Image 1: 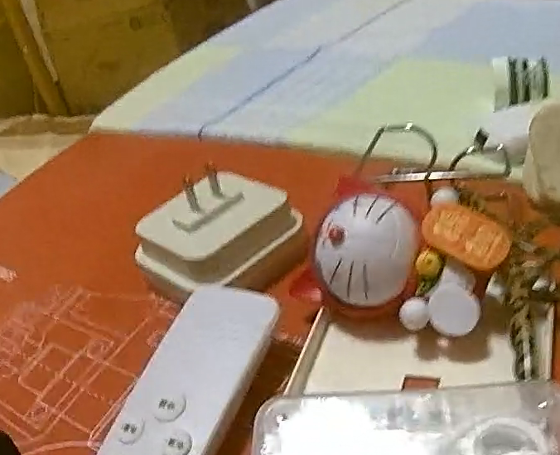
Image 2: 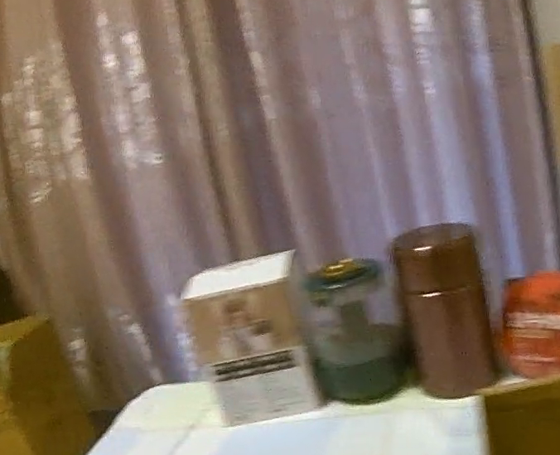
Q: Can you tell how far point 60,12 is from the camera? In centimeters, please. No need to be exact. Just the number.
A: 179
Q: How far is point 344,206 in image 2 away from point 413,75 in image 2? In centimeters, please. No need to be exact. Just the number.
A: 40
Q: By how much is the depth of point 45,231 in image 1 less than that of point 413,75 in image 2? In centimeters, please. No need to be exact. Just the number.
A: 115
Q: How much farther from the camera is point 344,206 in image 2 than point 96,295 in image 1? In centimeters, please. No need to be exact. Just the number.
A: 139
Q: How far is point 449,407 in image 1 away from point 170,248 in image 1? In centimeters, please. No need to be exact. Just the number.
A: 15
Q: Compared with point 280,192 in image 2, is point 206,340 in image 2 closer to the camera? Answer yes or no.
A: Yes
